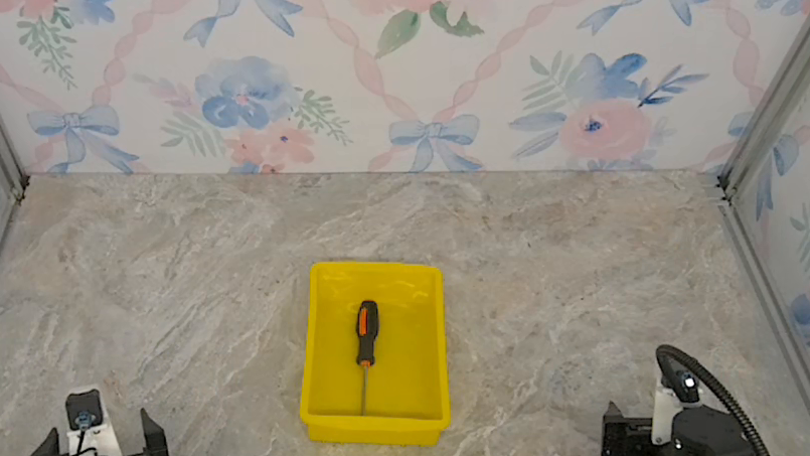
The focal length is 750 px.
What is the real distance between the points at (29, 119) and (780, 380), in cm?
115.2
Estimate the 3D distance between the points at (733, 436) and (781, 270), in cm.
61.8
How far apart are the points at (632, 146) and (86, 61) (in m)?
0.860
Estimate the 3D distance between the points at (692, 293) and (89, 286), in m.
0.873
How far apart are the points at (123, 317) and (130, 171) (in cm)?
30.1
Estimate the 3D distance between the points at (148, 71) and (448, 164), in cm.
50.0
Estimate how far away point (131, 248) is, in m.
1.141
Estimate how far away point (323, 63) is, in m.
1.095
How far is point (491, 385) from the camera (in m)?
0.994
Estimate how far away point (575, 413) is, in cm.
96.8
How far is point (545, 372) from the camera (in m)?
1.004
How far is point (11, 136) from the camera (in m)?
1.195
